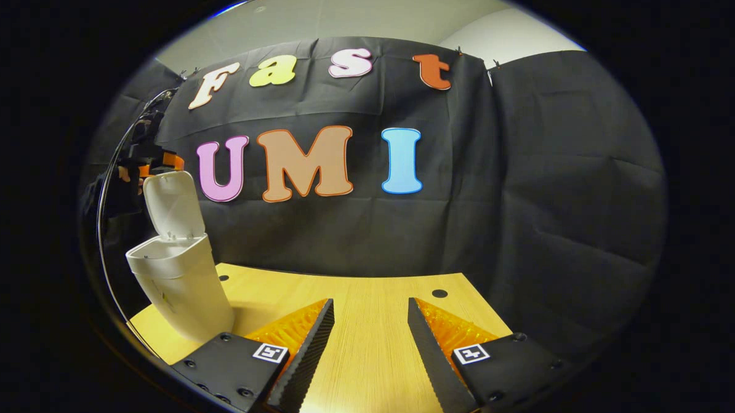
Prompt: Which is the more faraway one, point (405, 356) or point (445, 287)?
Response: point (445, 287)

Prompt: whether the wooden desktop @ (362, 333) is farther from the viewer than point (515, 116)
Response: No.

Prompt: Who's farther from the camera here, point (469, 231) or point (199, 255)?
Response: point (469, 231)

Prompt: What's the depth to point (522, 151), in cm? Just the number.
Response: 64.2

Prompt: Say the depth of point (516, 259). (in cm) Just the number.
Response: 67.5

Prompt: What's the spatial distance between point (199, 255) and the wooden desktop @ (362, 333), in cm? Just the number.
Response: 44.3

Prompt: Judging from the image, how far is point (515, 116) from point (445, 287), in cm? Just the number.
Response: 88.4

